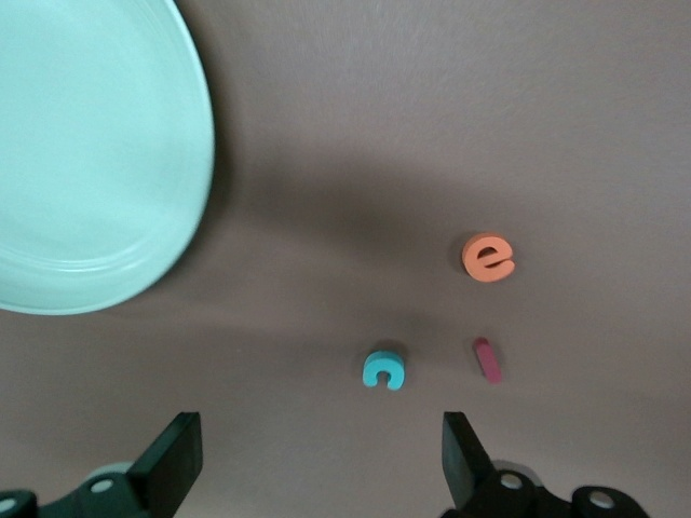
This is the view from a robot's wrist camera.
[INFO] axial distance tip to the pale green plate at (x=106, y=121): 0.052 m.
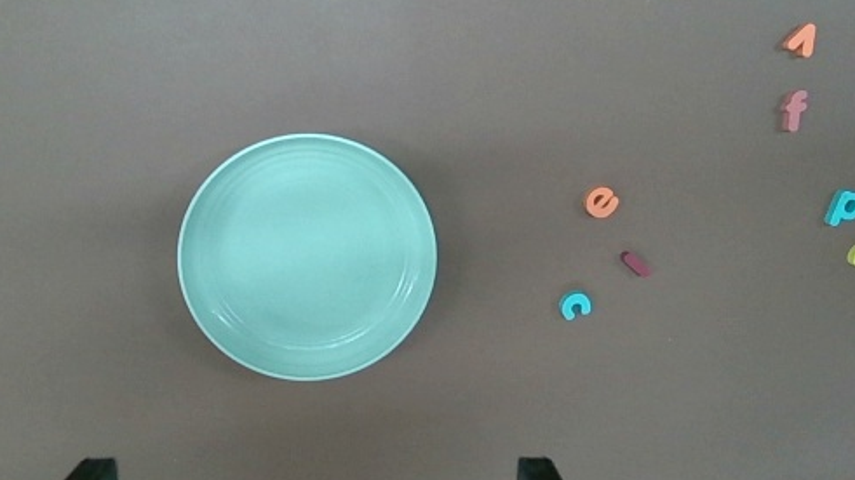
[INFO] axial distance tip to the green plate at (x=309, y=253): 0.375 m.
